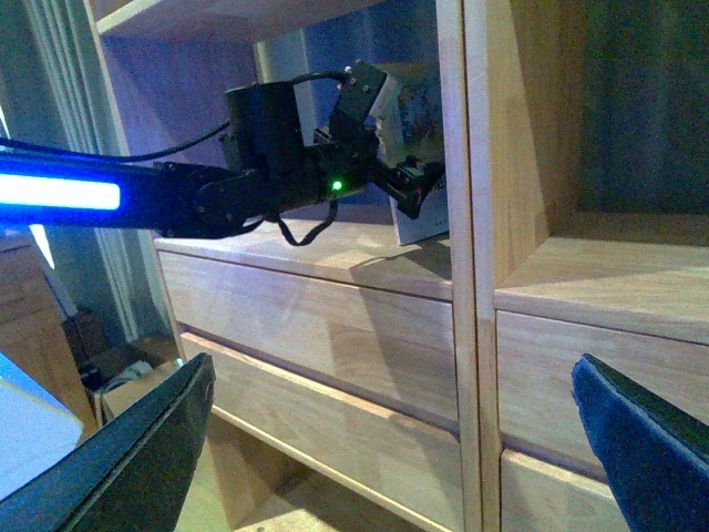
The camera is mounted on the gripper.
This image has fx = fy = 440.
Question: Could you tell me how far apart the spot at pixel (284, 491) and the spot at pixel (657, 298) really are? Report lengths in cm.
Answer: 102.5

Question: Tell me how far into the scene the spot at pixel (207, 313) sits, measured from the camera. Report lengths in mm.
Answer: 704

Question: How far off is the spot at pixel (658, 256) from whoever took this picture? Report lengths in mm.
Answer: 407

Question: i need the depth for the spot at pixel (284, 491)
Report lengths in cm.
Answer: 110.4

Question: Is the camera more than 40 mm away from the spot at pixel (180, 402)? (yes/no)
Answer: Yes.

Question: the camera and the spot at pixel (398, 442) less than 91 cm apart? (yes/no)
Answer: Yes.

